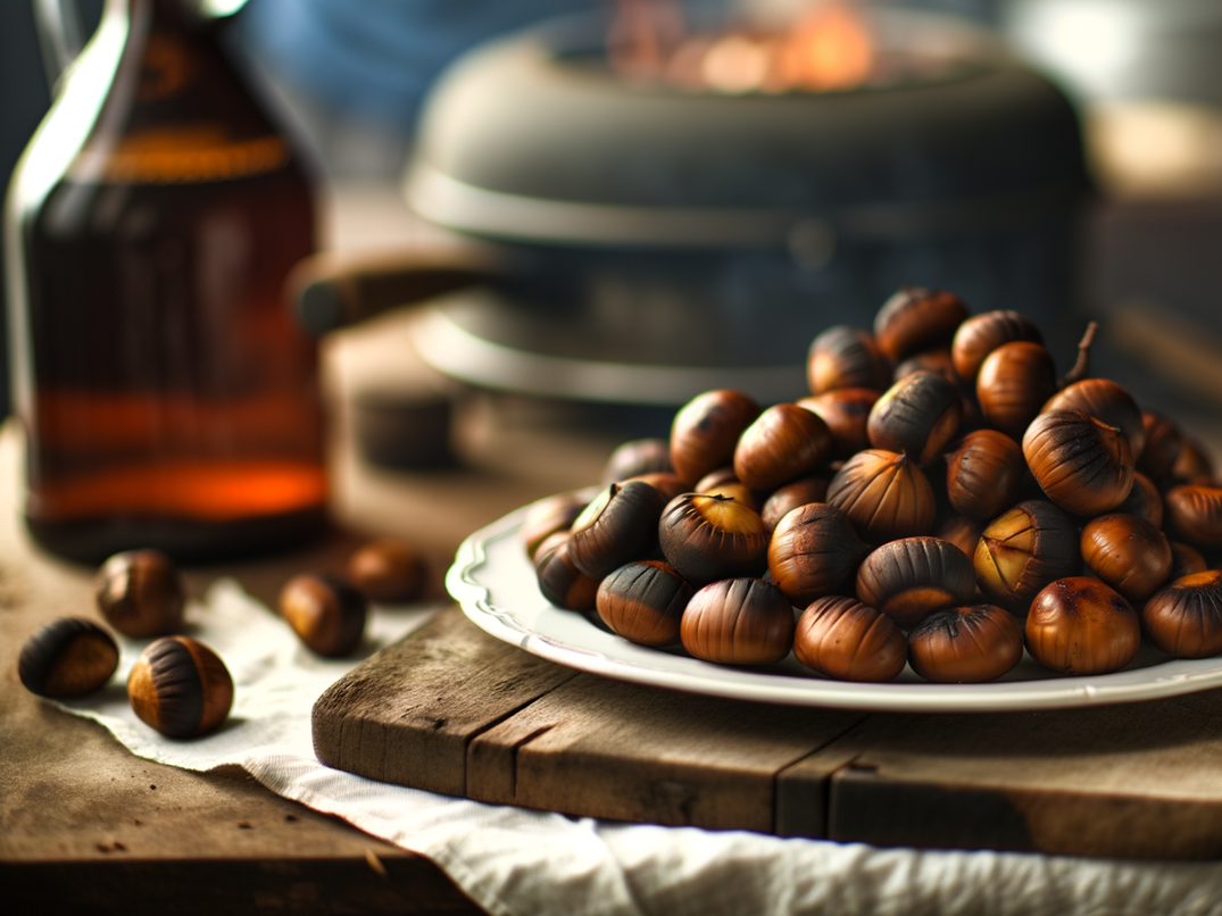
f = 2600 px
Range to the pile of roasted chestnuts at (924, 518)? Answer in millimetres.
801 mm
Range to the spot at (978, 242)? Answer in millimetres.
1129 mm
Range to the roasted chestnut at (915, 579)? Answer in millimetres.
775 mm
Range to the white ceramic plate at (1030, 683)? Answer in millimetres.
753 mm
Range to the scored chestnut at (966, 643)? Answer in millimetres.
757 mm
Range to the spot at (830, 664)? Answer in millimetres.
762 mm
